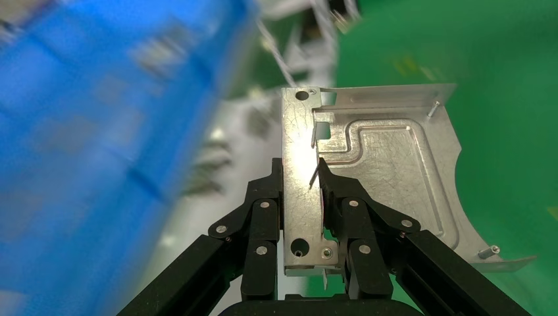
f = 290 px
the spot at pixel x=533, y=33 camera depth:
19 in
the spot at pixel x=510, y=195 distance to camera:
14 in
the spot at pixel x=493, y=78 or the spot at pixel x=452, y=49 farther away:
the spot at pixel x=452, y=49
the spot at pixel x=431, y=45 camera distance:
23 in
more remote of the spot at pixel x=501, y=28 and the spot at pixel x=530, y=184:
the spot at pixel x=501, y=28
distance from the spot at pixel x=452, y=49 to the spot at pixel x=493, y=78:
4 in
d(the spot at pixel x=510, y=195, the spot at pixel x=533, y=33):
13 in
